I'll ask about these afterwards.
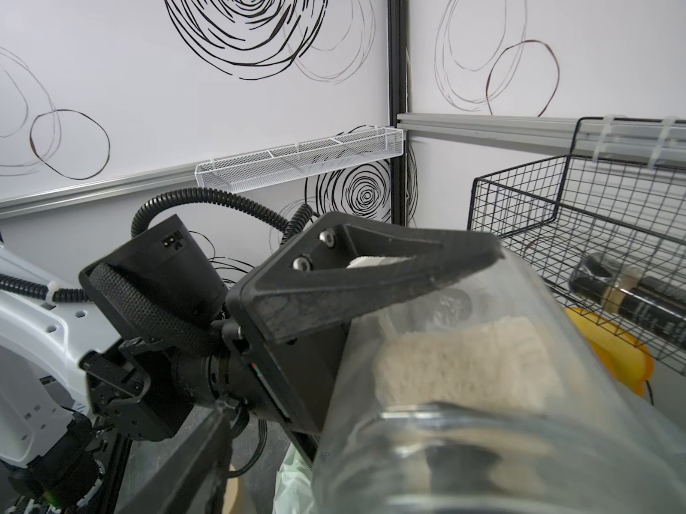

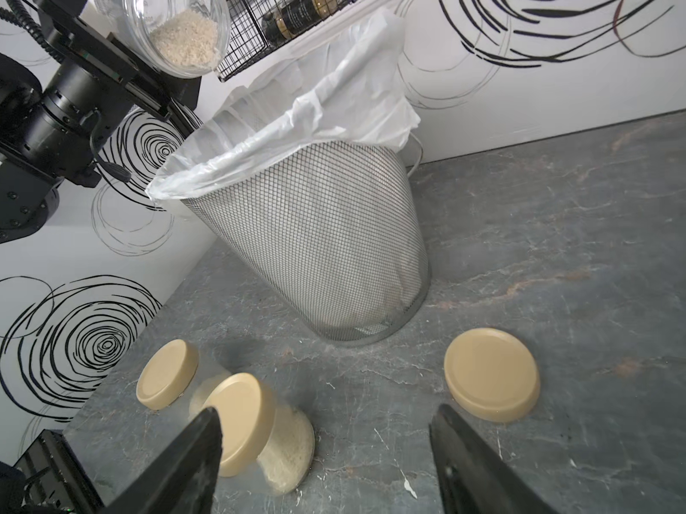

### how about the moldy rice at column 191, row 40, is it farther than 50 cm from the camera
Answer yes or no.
No

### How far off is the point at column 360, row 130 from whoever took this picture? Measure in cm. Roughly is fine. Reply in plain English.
The depth is 23 cm.

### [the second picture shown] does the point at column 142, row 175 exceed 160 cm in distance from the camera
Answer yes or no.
No

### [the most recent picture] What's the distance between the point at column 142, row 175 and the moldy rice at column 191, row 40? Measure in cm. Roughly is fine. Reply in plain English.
About 65 cm, straight-line.

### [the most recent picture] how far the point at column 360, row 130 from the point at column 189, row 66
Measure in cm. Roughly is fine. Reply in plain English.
About 17 cm, straight-line.

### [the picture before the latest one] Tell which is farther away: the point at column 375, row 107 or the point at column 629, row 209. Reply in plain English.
The point at column 375, row 107 is further away.

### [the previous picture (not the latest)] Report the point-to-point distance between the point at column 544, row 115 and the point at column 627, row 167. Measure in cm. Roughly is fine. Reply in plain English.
My estimate is 14 cm.

